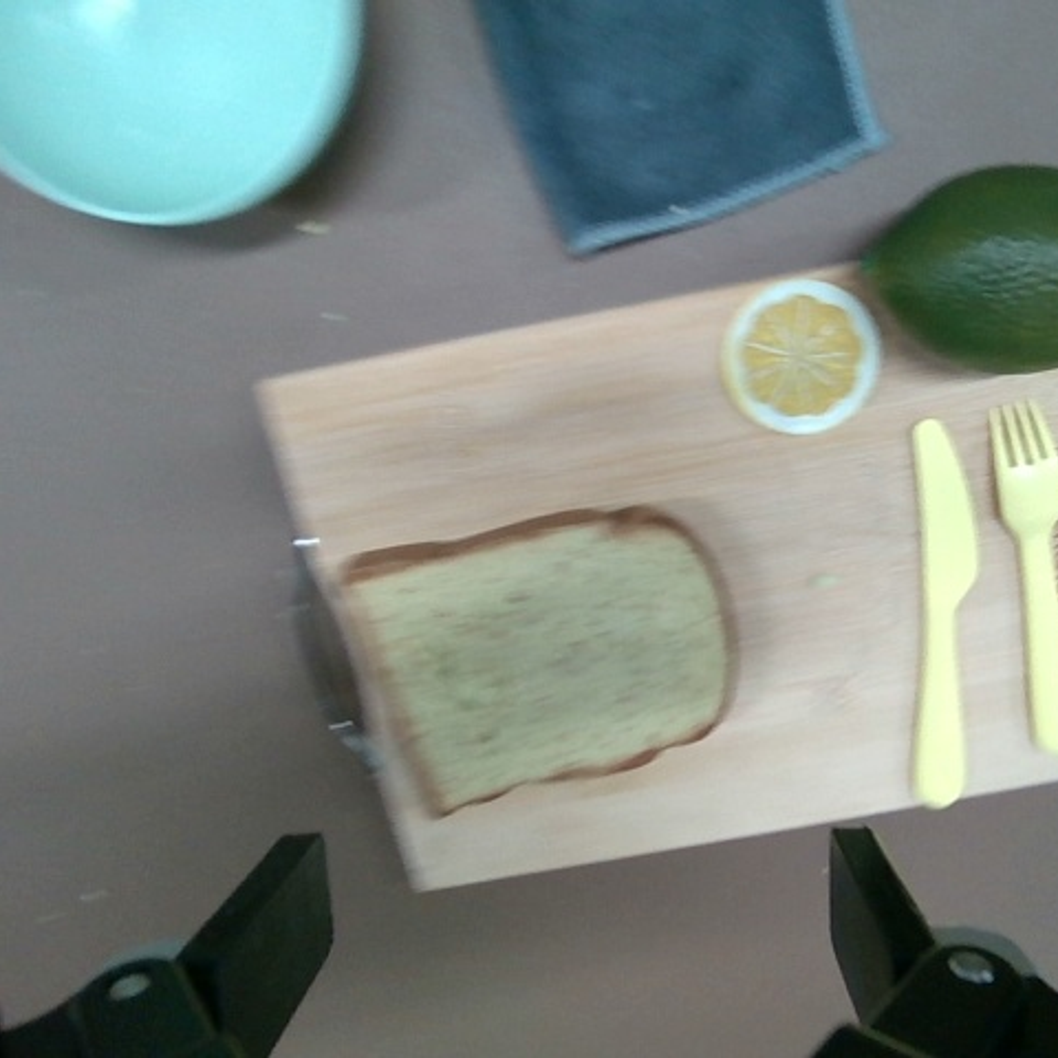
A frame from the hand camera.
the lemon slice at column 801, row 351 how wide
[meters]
0.059 meters
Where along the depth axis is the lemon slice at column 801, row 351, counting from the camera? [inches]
12.7 inches
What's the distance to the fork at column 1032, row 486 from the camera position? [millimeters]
333 millimeters
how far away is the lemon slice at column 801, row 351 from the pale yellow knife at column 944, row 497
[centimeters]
8.4 centimeters
